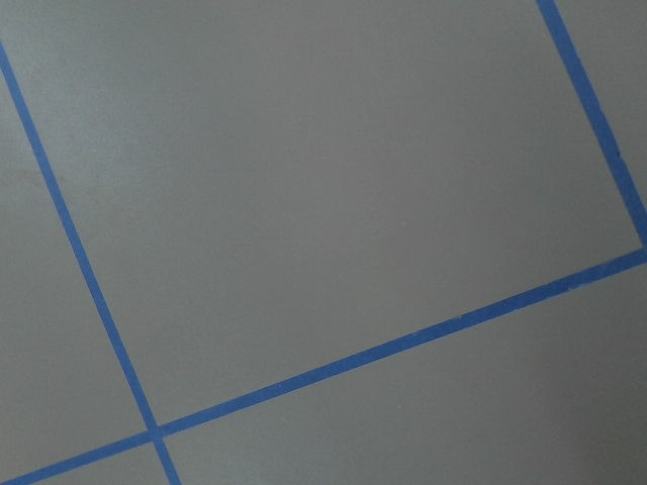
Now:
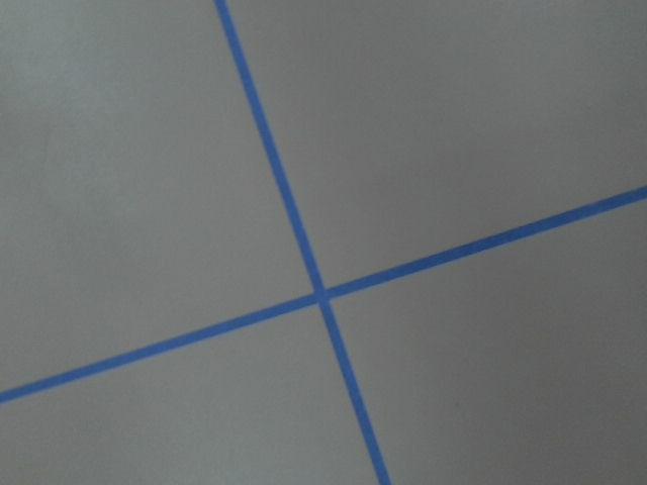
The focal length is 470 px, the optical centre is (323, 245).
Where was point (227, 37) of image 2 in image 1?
[42, 174]
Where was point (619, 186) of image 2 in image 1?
[442, 314]
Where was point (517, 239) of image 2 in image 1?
[340, 374]
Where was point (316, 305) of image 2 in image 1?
[151, 443]
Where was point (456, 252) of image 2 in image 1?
[280, 387]
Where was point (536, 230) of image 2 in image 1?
[358, 364]
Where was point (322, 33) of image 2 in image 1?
[129, 164]
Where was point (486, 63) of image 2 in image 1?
[292, 186]
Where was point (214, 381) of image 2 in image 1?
out of view
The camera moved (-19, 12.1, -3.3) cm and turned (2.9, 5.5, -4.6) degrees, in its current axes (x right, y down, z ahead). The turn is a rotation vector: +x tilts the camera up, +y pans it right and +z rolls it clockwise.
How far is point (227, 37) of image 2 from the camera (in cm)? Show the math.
In image 1: (42, 174)
Lens distortion: small
Corrected for the turn = (42, 174) rotated by (-2.9, -5.5, 4.6) degrees = (-14, 169)
Disparity in x = -14 - 227 = -241 px
Pixels from centre = -14 - 323 = -337 px
Depth = (focal length × move right - pixels from centre × move ahead) / disparity = (470 × (-19) - (-337) × (-3.3)) / (-241) = (-8930 - 1112.1) / (-241) = -10042.1 / (-241) = 41.7 cm
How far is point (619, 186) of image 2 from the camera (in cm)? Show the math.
In image 1: (442, 314)
Lens distortion: small
Corrected for the turn = (442, 314) rotated by (-2.9, -5.5, 4.6) degrees = (389, 344)
Disparity in x = 389 - 619 = -230 px
Pixels from centre = 389 - 323 = 66 px
Depth = (focal length × move right - pixels from centre × move ahead) / disparity = (470 × (-19) - 66 × (-3.3)) / (-230) = (-8930 - (-217.8)) / (-230) = -8712.2 / (-230) = 37.9 cm
